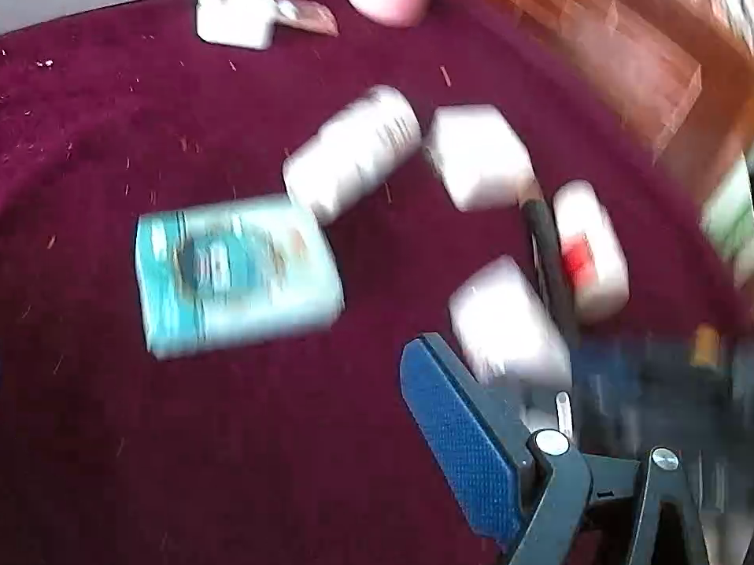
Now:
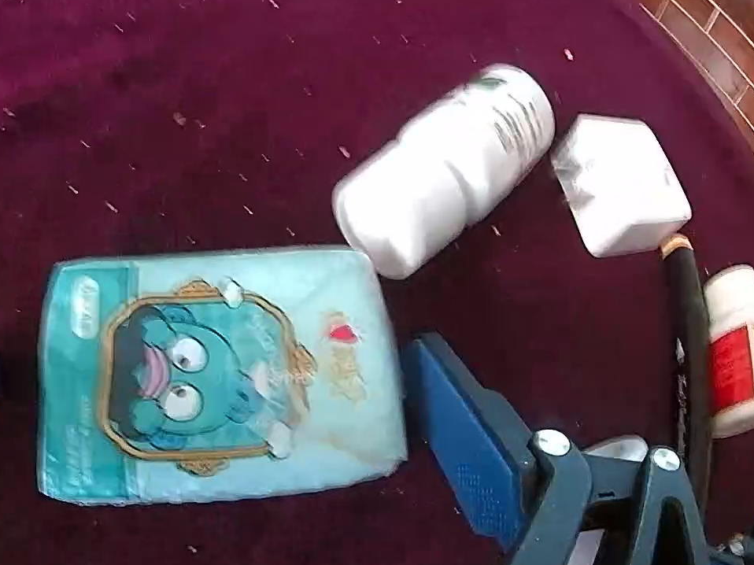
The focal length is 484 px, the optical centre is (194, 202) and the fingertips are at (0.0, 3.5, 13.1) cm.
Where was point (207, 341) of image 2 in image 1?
[228, 248]
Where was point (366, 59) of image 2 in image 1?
[298, 100]
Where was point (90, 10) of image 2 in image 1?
[106, 76]
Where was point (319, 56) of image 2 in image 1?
[267, 100]
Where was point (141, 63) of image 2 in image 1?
[150, 111]
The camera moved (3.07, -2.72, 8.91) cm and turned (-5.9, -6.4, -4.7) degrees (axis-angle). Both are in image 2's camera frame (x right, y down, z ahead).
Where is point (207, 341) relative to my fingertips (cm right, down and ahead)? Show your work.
Match in image 1: (228, 248)
Lens distortion: small
With the camera's turn undone = (228, 248) rotated by (5.9, 6.4, 4.7) degrees = (281, 203)
Disparity in y = 203 - 341 = -138 px
Pixels from centre = 203 - 202 = 1 px
Depth = (focal length * move down - pixels from centre * move ahead) / disparity = (484 * (-2.72) - 1 * 8.91) / (-138) = (-1316.48 - 8.91) / (-138) = -1325.39 / (-138) = 9.6 cm
Right of the camera = (x - centre x) * depth / focal length = (207 - 194) * 9.6 / 484 = 0.3 cm
Down from the camera = (y - centre y) * depth / focal length = (341 - 202) * 9.6 / 484 = 2.8 cm
From the fingertips = (right, down, depth) - fingertips = (0.3, 2.8, 9.6) - (0.0, 3.5, 13.1) = (0.3, -0.7, -3.5) cm
Between the fingers? maybe
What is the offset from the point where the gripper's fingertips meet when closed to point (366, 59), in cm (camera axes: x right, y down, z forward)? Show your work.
Match in image 1: (298, 100)
Lens distortion: too large to triangulate
Depth: about 17.1 cm
Right of the camera: about 6.6 cm
Down from the camera: about -5.5 cm
From the fingertips = (right, down, depth) - fingertips = (6.6, -5.5, 17.1) - (0.0, 3.5, 13.1) = (6.6, -9.0, 4.0) cm
Between the fingers? no
